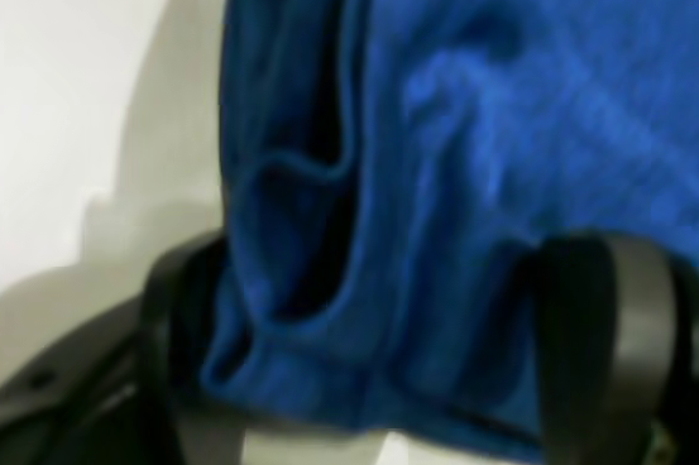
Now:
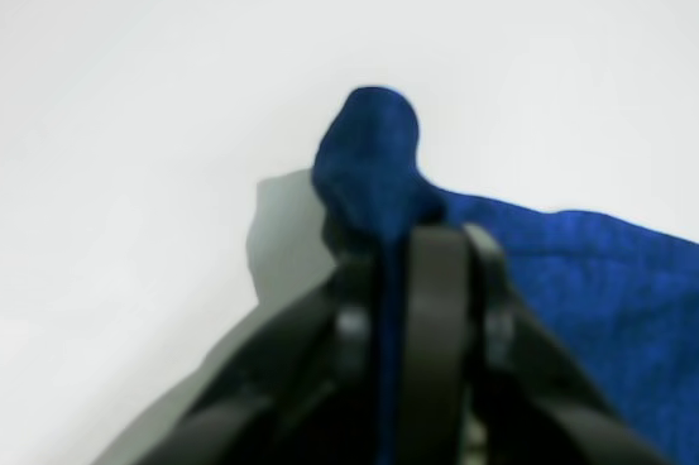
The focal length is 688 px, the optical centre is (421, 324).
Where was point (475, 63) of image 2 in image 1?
out of view
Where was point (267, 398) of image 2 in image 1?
on the gripper
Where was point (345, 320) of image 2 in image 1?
moved
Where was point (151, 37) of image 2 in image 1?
out of view
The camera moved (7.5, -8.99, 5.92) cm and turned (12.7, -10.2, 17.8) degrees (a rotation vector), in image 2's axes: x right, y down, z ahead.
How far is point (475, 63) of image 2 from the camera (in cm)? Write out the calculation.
Same point in image 1: out of view, so can't triangulate
Depth ≈ 15.7 cm
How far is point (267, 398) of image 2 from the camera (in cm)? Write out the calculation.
Same point in image 1: it moves with the camera, so can't triangulate
Depth ≈ 8.2 cm
